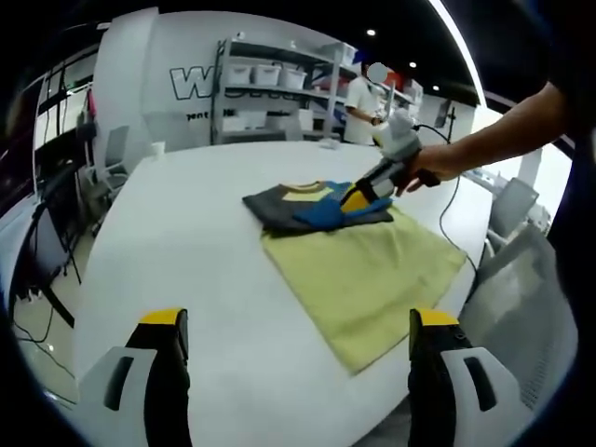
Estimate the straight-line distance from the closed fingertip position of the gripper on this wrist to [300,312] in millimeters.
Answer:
98

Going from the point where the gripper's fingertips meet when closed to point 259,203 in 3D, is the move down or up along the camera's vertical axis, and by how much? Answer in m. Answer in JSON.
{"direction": "up", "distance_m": 0.090}

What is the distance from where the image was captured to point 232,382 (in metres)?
0.127

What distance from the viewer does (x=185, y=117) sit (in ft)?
3.606

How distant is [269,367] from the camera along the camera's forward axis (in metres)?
0.148

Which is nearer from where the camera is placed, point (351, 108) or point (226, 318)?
point (226, 318)

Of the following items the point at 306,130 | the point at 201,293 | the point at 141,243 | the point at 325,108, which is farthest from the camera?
the point at 325,108

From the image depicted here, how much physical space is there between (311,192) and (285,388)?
426 mm

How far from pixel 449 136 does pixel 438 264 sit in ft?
7.480

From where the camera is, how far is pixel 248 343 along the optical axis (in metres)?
0.166

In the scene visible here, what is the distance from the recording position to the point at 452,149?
9.76 inches

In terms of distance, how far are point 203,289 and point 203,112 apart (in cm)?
266.2

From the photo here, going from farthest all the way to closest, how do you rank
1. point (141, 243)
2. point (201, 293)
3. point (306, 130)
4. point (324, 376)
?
point (306, 130) → point (141, 243) → point (201, 293) → point (324, 376)

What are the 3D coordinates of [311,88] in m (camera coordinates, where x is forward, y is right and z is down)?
(2.711, 0.158, -2.200)

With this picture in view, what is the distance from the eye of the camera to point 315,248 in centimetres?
30.9

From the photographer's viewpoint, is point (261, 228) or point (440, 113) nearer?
point (261, 228)

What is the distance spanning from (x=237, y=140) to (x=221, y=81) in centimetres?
90.0

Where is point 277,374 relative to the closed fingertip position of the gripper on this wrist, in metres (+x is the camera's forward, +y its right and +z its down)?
(0.018, -0.019, 0.089)

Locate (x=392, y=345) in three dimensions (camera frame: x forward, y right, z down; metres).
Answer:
(0.172, 0.100, 0.135)

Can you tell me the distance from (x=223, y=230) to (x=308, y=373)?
0.260m

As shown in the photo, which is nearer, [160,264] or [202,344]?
[202,344]

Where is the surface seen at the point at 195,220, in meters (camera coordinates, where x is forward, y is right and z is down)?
(0.337, -0.202, -0.005)

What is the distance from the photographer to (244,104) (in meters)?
2.324

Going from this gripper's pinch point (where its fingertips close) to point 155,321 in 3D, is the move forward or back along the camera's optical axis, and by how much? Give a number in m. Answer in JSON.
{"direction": "back", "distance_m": 0.055}

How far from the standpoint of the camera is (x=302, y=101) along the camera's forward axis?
2.799 m

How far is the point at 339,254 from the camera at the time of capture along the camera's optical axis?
0.300m

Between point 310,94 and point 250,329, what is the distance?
2.630m
